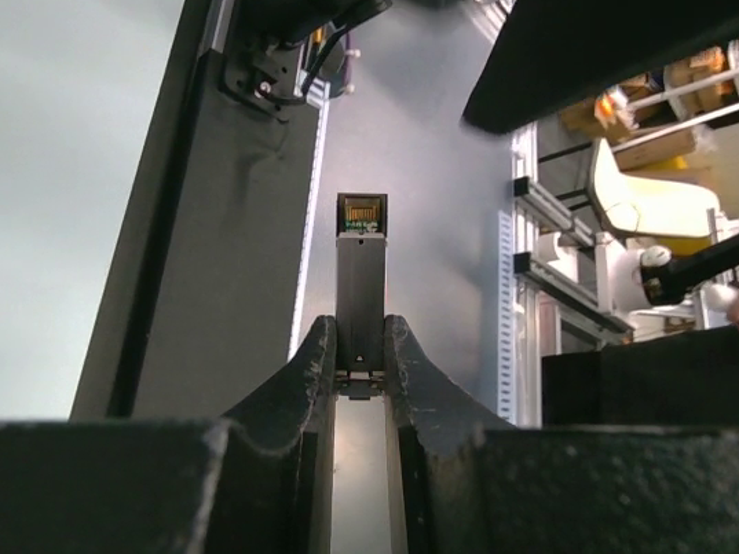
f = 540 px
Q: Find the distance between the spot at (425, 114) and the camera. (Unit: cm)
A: around 65.9cm
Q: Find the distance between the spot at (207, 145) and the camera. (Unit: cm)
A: around 41.4cm
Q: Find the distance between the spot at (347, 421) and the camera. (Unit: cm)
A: around 48.4cm
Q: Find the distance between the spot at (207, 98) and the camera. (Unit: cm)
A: around 42.0cm
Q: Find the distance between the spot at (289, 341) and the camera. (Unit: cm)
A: around 44.9cm
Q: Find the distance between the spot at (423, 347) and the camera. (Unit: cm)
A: around 59.0cm
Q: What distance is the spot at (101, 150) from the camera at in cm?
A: around 35.7cm
